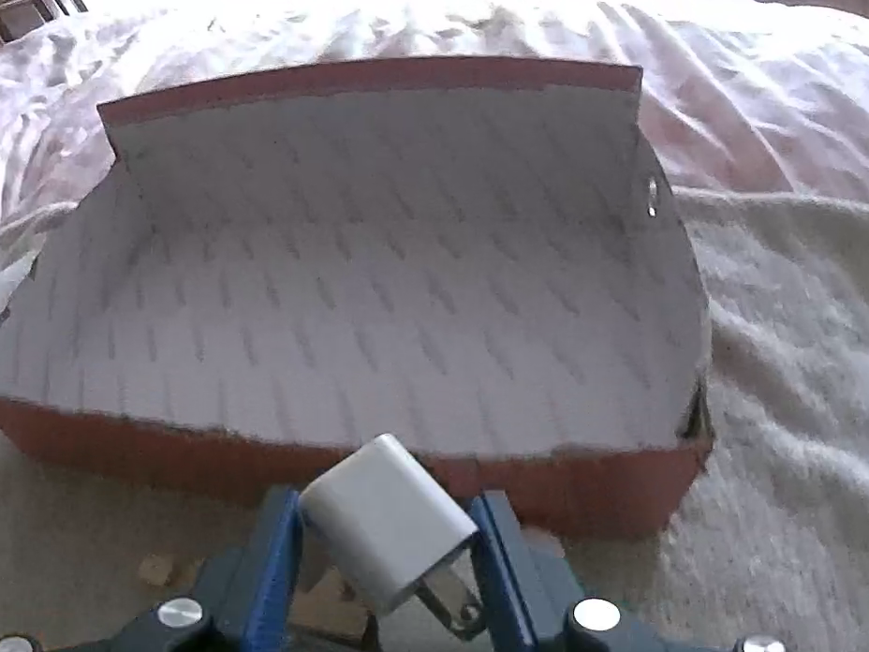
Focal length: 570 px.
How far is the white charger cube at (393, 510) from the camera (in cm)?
11.5
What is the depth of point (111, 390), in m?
0.245
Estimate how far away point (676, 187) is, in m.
0.278
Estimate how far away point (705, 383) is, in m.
0.140
